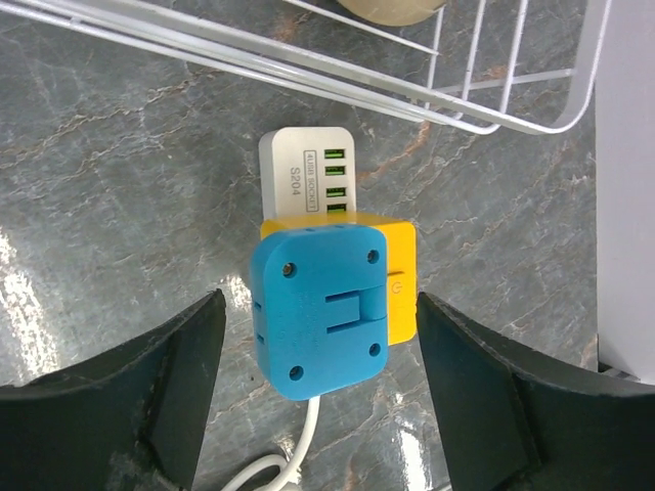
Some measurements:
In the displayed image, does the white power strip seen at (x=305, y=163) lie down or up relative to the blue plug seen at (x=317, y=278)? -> up
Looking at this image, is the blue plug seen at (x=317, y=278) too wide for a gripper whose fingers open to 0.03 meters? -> yes
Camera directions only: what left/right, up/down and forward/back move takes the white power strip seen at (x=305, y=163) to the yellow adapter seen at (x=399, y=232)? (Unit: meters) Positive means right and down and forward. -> (0.04, 0.04, -0.04)
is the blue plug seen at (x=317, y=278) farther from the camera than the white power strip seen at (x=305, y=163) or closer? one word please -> closer
